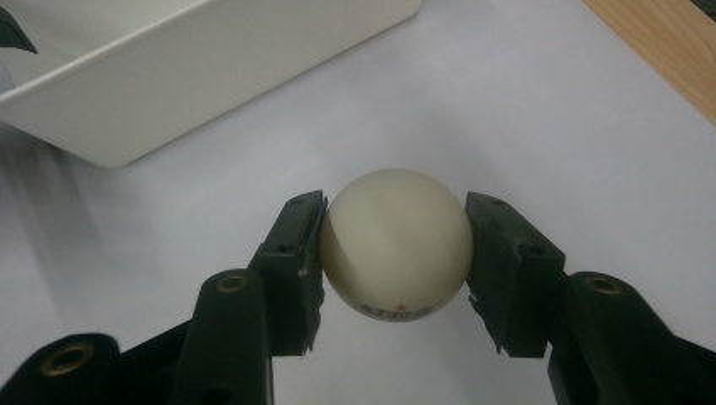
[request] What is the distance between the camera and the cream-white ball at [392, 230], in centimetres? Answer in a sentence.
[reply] The estimated depth of the cream-white ball at [392, 230] from the camera is 8.4 centimetres.
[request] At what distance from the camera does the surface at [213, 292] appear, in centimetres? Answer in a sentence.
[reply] The distance between the lens and the surface at [213, 292] is 6.6 centimetres.
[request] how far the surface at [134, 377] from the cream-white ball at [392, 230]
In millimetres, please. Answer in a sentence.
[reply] In the real scene, the surface at [134, 377] and the cream-white ball at [392, 230] are separated by 56 millimetres, point to point.
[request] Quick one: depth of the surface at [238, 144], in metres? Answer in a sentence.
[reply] The surface at [238, 144] appears at a camera distance of 0.259 metres.
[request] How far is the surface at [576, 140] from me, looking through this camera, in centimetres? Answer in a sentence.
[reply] The estimated depth of the surface at [576, 140] from the camera is 25.7 centimetres.
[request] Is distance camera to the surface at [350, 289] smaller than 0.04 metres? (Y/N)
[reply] N
